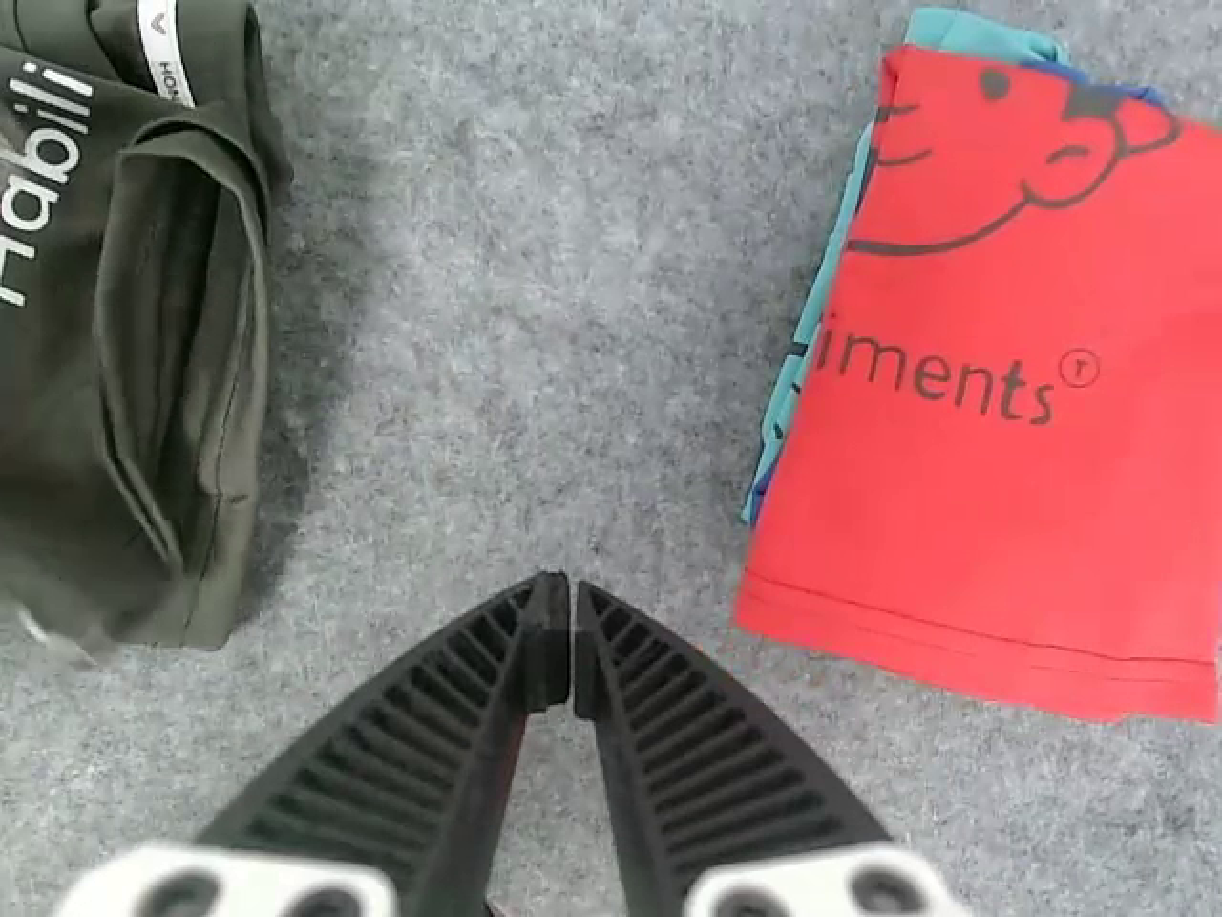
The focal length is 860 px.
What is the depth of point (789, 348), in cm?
28.7
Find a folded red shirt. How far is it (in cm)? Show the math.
Location: (974, 383)
Opposite edges: (961, 693), (1107, 85)
Apparent size = sqrt((1107 - 961)^2 + (693 - 85)^2) = 625 px
Actual size: about 17.4 cm
Depth = focal length * actual size / apparent size = 860 * 17.4 / 625 = 23.9 cm
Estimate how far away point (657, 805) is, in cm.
8.8
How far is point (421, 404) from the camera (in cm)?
27.2
